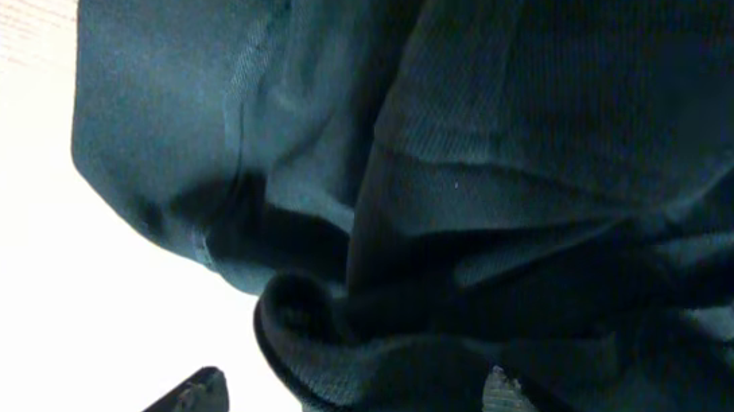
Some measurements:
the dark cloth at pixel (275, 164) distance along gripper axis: 8.4 cm
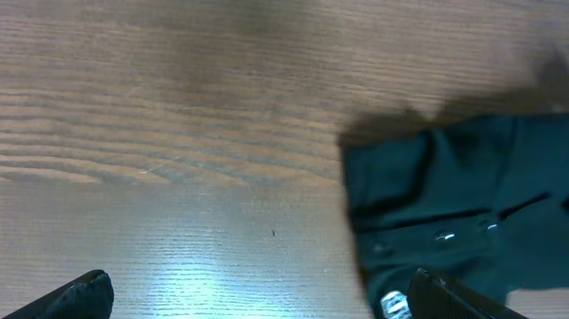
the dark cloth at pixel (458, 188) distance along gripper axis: 18.1 cm
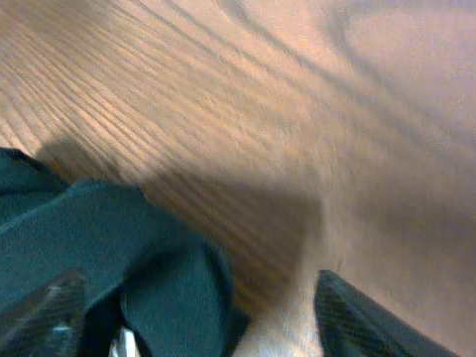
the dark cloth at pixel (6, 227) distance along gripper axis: 6.4 cm
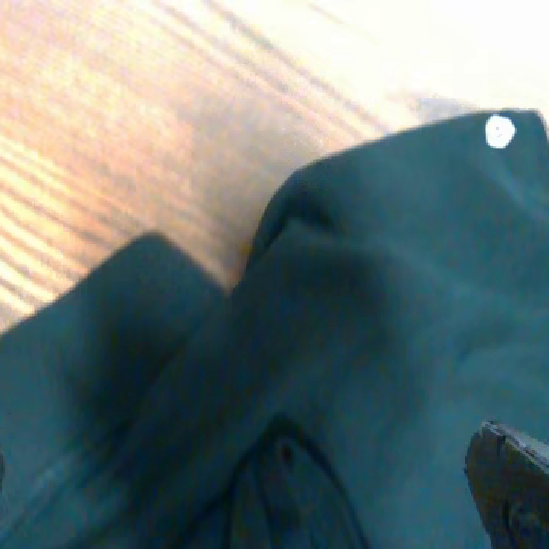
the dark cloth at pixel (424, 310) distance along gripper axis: 15.4 cm
